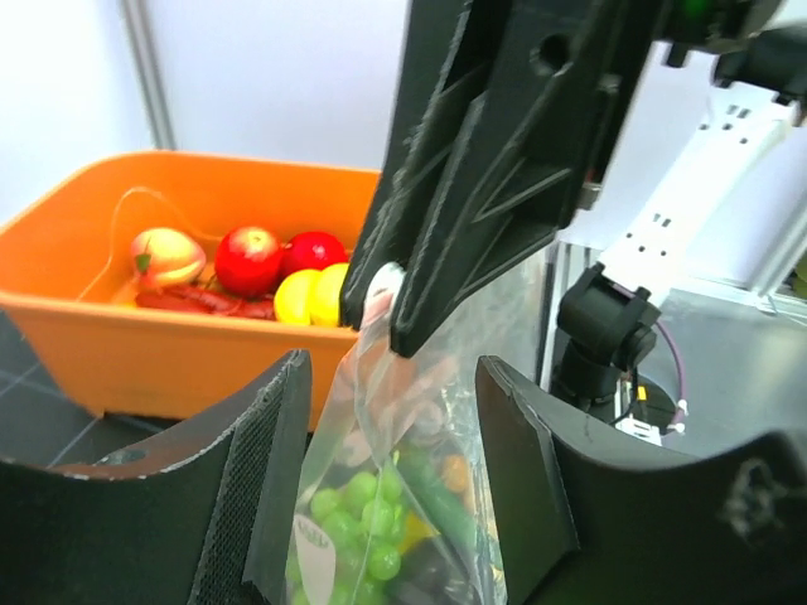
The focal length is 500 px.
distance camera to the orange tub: 15.6 inches
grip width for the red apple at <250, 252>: 2.9 inches
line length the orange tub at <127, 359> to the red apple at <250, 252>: 7.7 inches
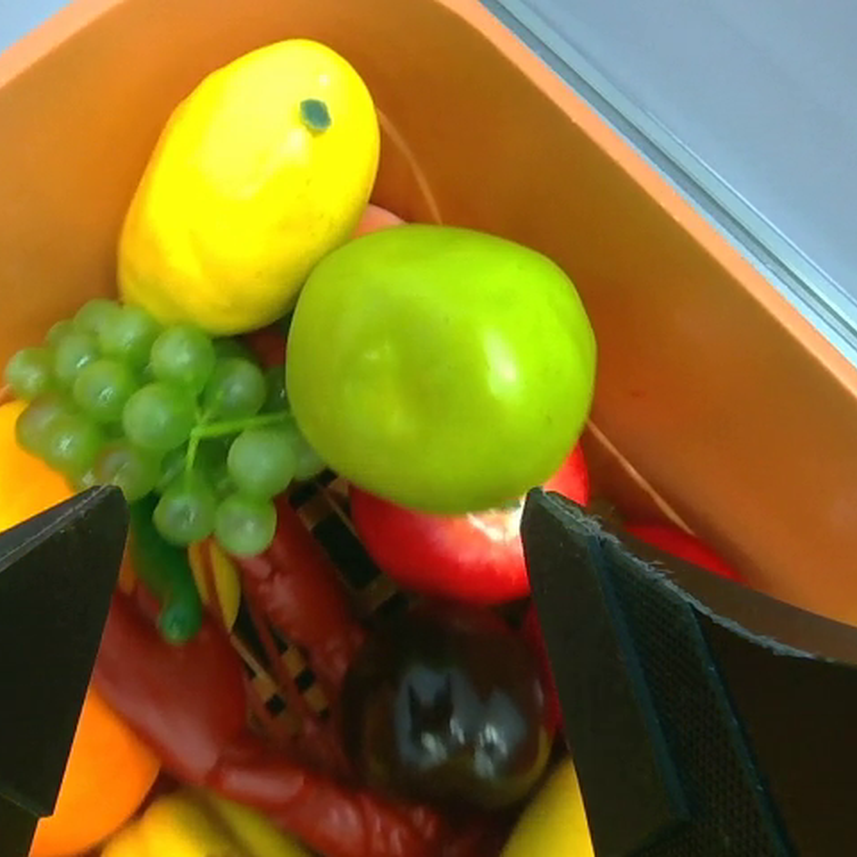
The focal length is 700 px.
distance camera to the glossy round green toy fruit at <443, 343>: 5.7 inches
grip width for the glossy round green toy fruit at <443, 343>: 2.9 inches
